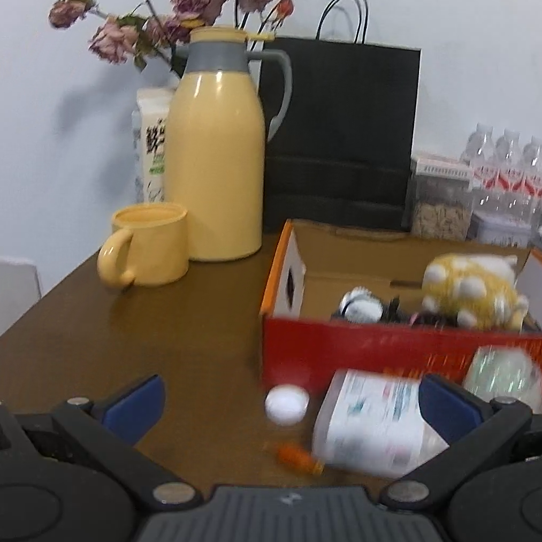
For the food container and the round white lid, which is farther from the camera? It's the food container.
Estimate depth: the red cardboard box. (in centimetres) I'd estimate 27.2cm.
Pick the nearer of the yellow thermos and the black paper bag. The yellow thermos, it seems.
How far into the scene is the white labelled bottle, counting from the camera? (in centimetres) Roughly 21.7cm.
